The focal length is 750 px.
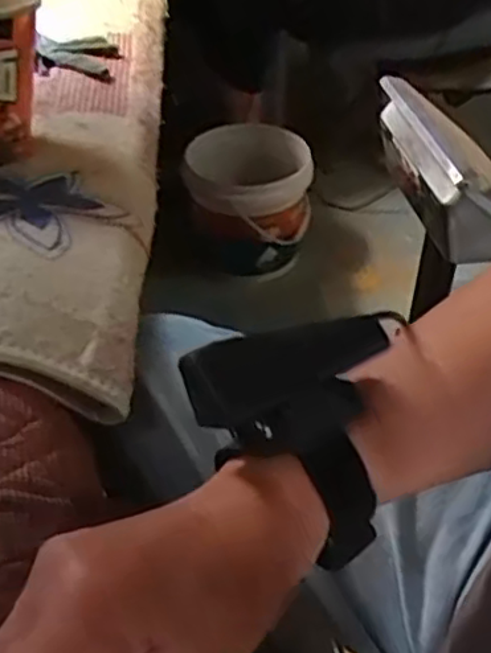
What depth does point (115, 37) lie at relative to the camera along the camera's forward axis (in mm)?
804

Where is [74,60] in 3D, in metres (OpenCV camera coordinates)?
(-0.161, -0.246, 0.738)

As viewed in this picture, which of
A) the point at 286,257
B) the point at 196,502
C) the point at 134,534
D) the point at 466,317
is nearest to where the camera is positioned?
the point at 134,534

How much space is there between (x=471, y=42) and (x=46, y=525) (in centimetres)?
130.6

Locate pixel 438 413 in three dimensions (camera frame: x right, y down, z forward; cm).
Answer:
(7.2, 3.3, 28.0)

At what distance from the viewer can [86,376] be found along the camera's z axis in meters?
0.409

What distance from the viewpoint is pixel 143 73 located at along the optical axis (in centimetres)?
76.0

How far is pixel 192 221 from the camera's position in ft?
4.001

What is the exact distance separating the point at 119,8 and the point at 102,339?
56.6 centimetres

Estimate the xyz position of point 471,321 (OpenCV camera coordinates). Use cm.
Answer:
(9.1, -0.1, 30.7)

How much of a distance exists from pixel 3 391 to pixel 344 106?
3.971 ft

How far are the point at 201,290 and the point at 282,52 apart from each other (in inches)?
17.60

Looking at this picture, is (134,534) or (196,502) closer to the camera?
(134,534)

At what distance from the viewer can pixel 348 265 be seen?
1.352 meters

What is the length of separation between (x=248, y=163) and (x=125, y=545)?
1119 mm

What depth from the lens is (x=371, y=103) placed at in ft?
4.883

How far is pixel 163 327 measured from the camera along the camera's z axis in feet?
1.567

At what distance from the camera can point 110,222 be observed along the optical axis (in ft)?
1.694

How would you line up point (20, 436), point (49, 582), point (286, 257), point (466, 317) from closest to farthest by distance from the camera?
point (49, 582) < point (466, 317) < point (20, 436) < point (286, 257)

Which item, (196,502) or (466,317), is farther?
(466,317)

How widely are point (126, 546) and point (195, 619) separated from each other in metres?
0.032

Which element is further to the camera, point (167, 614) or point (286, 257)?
point (286, 257)

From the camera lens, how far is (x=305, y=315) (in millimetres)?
1295
